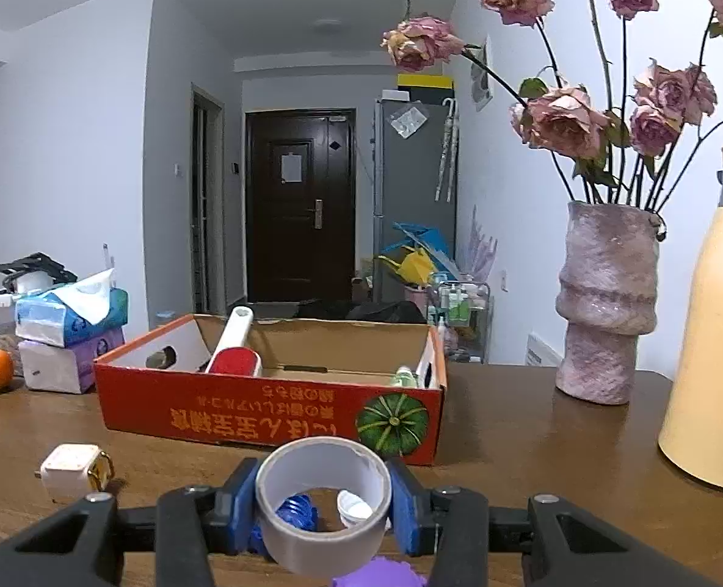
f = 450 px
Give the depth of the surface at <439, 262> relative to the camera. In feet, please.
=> 8.6 ft.
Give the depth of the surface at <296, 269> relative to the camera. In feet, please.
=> 15.9 ft.
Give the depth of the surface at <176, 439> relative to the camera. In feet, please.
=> 1.2 ft.
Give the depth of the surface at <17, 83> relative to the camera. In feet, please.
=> 7.8 ft.
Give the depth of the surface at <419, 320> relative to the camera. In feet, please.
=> 5.2 ft.
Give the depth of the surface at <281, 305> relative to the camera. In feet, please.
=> 15.6 ft.
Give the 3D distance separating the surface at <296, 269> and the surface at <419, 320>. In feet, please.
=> 11.1 ft.
